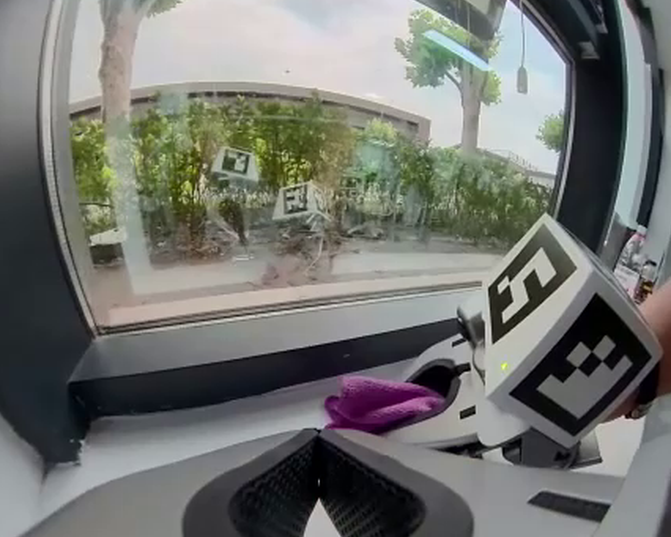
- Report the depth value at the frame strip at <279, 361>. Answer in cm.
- 20.7 centimetres
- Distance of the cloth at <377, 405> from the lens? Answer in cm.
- 16.0 centimetres
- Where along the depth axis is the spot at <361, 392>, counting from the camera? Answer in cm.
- 16.1 centimetres
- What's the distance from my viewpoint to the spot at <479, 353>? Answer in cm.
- 12.5 centimetres
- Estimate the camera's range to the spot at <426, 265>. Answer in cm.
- 38.2 centimetres
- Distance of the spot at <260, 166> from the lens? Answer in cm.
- 24.9 centimetres
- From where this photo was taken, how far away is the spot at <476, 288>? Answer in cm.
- 40.8 centimetres
